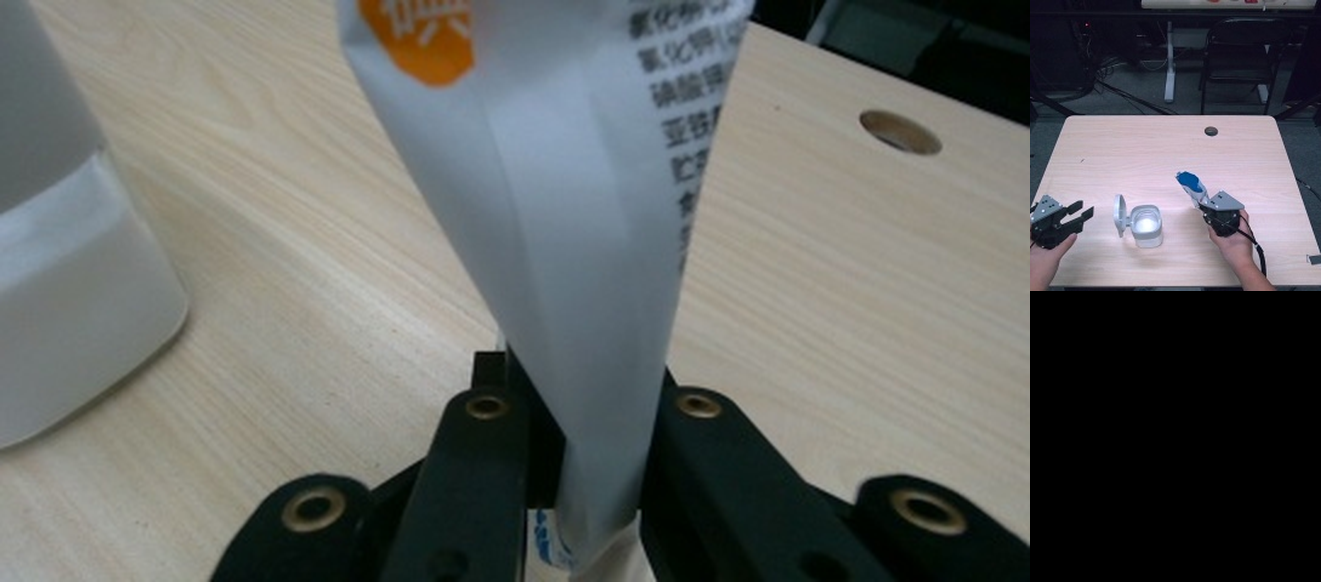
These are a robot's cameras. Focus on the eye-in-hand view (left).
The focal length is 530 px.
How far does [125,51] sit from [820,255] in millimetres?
358

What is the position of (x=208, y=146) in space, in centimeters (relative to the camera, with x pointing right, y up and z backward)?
(-13.5, 6.3, -23.1)

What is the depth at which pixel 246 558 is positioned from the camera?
0.052 m

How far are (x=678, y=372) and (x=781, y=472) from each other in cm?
12.8

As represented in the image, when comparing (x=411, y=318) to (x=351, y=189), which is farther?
(x=351, y=189)

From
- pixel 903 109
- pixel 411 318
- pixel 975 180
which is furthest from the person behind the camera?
pixel 903 109

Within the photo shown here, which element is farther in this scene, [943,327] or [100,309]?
[943,327]

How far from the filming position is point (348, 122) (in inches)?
10.10

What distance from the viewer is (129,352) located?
0.499ft

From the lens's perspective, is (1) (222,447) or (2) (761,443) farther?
(1) (222,447)

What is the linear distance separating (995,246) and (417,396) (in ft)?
0.961

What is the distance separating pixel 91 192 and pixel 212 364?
0.062 metres

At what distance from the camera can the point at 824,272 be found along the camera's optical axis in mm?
232

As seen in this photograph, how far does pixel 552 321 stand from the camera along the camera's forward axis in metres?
0.060

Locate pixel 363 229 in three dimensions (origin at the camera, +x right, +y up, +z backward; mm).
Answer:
(-60, 25, -211)

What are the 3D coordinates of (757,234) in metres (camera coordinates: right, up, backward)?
(0.112, 0.026, -0.243)

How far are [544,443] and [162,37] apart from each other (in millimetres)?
326

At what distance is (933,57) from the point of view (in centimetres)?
89.2

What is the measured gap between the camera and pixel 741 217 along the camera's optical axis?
24.9cm

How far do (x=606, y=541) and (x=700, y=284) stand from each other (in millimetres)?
155

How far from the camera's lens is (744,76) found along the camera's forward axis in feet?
1.138

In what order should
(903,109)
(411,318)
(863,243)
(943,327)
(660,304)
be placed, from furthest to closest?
(903,109), (863,243), (943,327), (411,318), (660,304)

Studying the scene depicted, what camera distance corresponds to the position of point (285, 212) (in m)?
0.212
